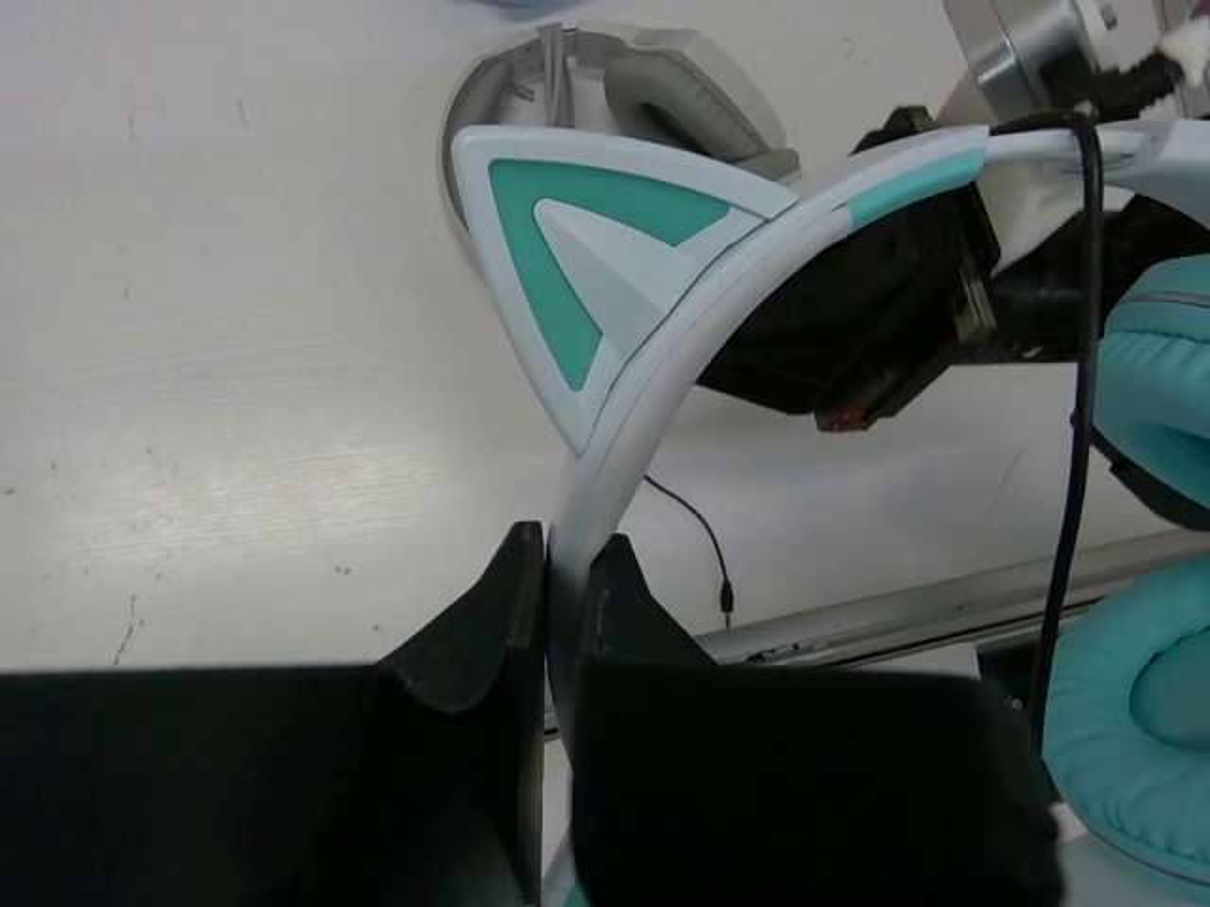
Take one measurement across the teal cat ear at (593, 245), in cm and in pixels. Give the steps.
Real size ≈ 4.0 cm
Edges: (461, 132), (670, 310)
Size in pixels = sqrt((670 - 461)^2 + (310 - 132)^2) = 275 px
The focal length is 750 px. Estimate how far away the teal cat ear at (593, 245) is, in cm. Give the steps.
Distance from the camera = focal length * real size / size in pixels = 750 * 4.0 / 275 = 10.9 cm
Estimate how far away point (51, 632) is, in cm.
41.8
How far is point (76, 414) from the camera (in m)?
0.430
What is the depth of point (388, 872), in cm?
4.4
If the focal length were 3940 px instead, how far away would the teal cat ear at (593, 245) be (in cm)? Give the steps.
Distance from the camera = focal length * real size / size in pixels = 3940 * 4.0 / 275 = 57.3 cm
